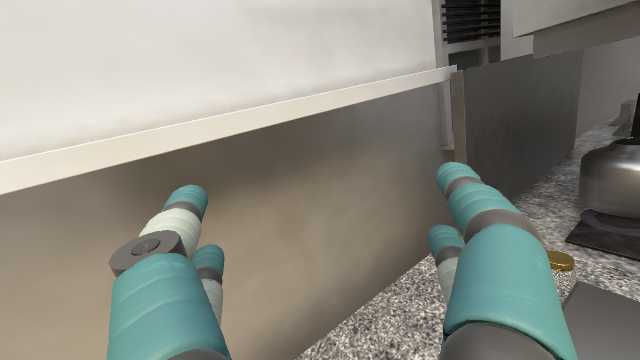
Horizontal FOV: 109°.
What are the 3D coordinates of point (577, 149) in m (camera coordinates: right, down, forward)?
(1.536, -0.182, 1.388)

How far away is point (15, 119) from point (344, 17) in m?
0.654

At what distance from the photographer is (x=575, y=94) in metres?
1.224

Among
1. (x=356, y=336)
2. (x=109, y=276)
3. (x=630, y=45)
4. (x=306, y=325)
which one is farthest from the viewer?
(x=630, y=45)

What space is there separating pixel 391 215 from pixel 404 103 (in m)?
0.793

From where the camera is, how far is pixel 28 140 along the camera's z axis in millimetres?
349

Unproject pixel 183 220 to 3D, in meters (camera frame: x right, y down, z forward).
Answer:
(-0.050, 0.015, 0.086)

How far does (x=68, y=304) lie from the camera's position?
85.3 cm

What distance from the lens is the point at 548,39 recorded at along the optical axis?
0.644 m

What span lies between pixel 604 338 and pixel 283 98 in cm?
69.8

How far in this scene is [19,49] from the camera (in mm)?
332

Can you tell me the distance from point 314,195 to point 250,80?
894 mm

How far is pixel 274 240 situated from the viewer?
4.077 ft

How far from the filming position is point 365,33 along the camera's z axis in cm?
63.3

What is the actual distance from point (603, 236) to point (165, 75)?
1248 millimetres

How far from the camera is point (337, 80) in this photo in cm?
60.9

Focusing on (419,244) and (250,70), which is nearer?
(250,70)

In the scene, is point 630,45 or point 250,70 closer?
point 250,70

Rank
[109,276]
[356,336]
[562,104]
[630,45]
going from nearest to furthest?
[356,336], [109,276], [562,104], [630,45]

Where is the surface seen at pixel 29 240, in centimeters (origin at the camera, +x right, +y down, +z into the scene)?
(-97.2, 20.2, 77.9)

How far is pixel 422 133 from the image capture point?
1742mm

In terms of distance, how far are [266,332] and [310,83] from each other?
1338mm
